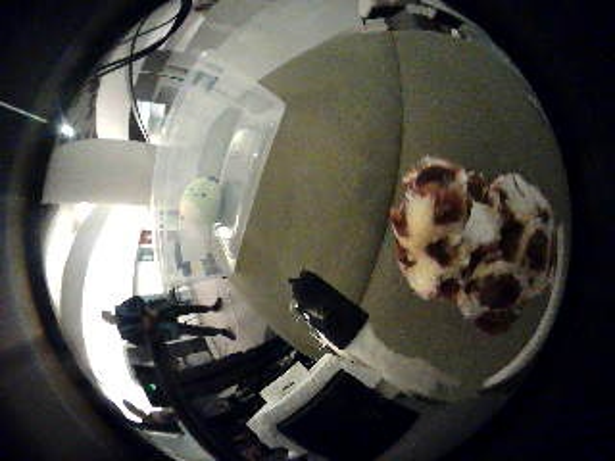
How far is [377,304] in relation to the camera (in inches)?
5.89

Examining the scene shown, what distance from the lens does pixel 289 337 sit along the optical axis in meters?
0.243

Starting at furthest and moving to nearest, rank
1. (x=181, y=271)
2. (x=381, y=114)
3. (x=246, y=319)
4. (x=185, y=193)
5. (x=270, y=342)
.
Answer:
(x=246, y=319) > (x=270, y=342) > (x=181, y=271) > (x=185, y=193) > (x=381, y=114)

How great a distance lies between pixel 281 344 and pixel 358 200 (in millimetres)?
375

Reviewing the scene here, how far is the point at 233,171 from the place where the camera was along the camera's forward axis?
226mm

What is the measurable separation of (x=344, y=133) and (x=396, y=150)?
75 mm

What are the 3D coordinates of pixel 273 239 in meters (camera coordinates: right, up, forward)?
(-0.056, -0.022, 0.256)

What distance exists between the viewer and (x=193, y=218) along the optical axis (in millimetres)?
207

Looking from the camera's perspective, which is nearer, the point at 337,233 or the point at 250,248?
the point at 337,233

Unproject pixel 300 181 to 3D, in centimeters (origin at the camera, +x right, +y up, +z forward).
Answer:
(-0.7, 7.0, 21.9)

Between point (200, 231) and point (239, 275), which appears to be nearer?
point (200, 231)

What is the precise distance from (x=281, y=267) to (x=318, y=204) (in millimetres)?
126

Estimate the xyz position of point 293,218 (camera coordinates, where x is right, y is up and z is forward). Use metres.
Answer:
(-0.019, 0.014, 0.227)

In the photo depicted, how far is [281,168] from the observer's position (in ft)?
0.811

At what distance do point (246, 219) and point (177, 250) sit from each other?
0.499ft

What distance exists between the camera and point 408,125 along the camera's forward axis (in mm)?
125

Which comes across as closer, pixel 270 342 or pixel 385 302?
pixel 385 302

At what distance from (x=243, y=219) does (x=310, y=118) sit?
236 millimetres

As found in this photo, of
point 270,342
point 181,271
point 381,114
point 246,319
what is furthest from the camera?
point 246,319

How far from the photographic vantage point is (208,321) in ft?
7.994

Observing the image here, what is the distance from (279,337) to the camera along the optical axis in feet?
1.057

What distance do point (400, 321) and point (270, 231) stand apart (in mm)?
242

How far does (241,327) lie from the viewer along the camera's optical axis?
4.750 feet
